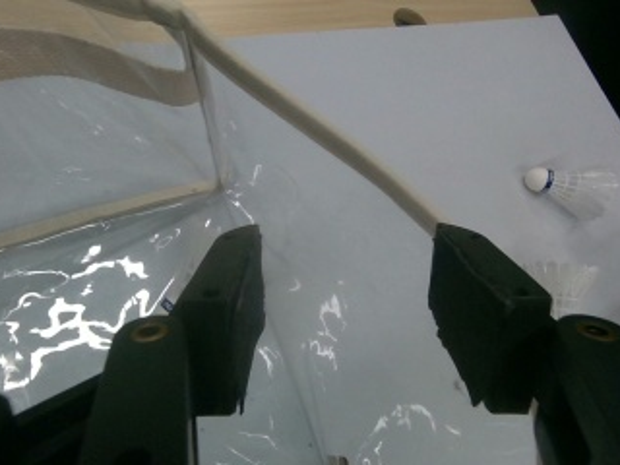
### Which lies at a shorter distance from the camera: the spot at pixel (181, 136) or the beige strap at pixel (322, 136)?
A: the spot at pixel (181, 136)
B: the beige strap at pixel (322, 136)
B: the beige strap at pixel (322, 136)

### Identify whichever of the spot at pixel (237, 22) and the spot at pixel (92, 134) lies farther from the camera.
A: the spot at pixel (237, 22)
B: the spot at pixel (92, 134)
A: the spot at pixel (237, 22)

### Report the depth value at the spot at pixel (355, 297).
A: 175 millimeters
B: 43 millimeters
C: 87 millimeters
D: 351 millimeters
D: 351 millimeters

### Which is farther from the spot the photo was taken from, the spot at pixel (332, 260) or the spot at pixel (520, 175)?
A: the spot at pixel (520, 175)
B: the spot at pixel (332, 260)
A: the spot at pixel (520, 175)

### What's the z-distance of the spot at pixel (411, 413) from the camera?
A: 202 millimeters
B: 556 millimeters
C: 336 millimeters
C: 336 millimeters

